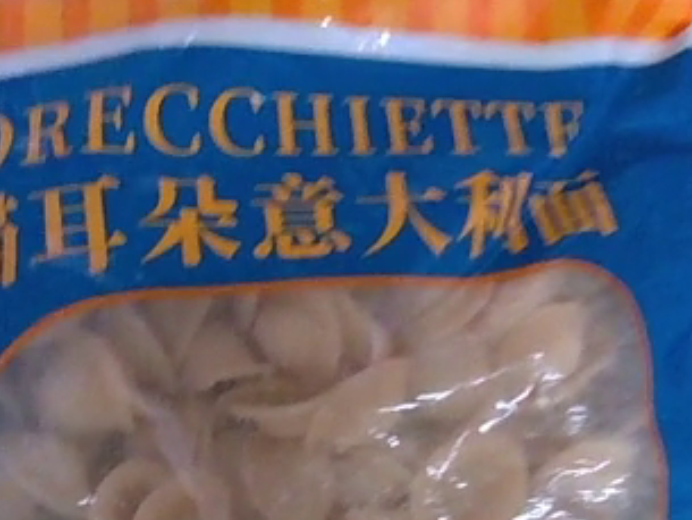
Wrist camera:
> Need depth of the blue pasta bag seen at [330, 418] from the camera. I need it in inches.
5.9 in.
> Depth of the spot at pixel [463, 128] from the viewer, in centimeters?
17.1 cm.
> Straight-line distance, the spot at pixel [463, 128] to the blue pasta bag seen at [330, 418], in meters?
0.061 m.
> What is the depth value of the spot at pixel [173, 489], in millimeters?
143 mm.
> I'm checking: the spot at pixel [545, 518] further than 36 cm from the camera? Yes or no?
No.
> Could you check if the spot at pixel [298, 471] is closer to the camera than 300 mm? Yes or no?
Yes.
